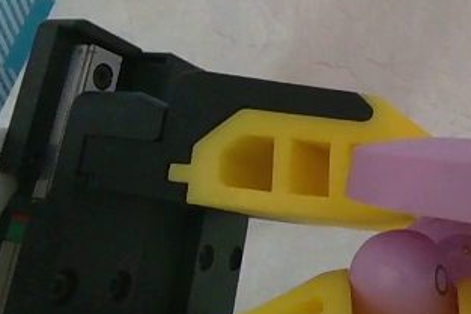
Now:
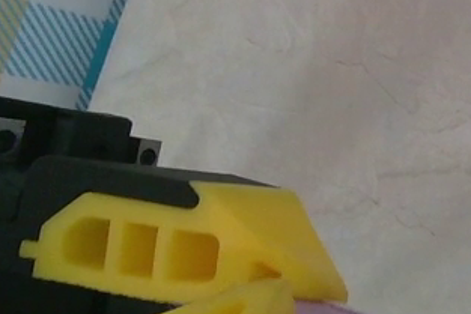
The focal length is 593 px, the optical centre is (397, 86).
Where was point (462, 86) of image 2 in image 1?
[458, 98]
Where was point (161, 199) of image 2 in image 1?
moved
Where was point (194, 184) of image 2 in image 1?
moved
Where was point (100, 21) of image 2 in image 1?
out of view
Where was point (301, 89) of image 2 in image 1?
hidden
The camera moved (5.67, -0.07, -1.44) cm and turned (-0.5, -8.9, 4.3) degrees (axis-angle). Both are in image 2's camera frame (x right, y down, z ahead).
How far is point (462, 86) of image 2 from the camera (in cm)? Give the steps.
In image 1: (458, 98)
Lens distortion: small
Without the rotation = (458, 98) rotated by (0.5, 8.9, -4.3) degrees = (554, 85)
Parallax in x = 554 - 462 = 92 px
Pixels from centre = 554 - 397 = 157 px
Depth = (focal length * move right - pixels from centre * move ahead) / parallax = (593 * 5.67 - 157 * (-1.44)) / 92 = (3362.31 - (-226.08)) / 92 = 3588.39 / 92 = 39.0 cm
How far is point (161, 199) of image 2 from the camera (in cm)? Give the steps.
In image 1: it moved, so can't triangulate
Depth by eye ~ 12.4 cm
